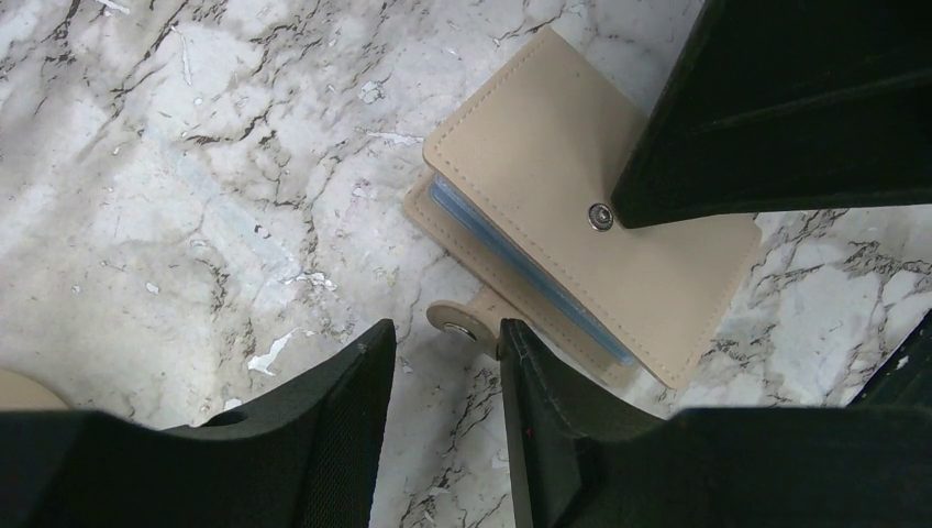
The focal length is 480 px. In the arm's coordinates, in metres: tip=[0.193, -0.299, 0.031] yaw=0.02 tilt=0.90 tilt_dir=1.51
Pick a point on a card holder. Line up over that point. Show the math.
Card holder: pixel (529, 151)
Going straight down, the gripper lands at: (444, 324)
Error right in the picture: about 0.023 m
Error up in the picture: about 0.054 m
Picture right, in the arm's axes = (cos(yaw), sin(yaw)) = (cos(0.02), sin(0.02)) = (1.000, 0.020)
Picture up, in the arm's axes = (-sin(yaw), cos(yaw)) = (-0.020, 1.000)
Move = error right * picture right + error up * picture up = 0.023 * (1.000, 0.020) + 0.054 * (-0.020, 1.000) = (0.022, 0.054) m
New position = tip + move = (0.193, -0.299) + (0.022, 0.054) = (0.215, -0.245) m
Length of the move = sqrt(0.022^2 + 0.054^2) = 0.058 m
Lined up before the move (within 0.02 m)? 0.058 >= 0.02, so no
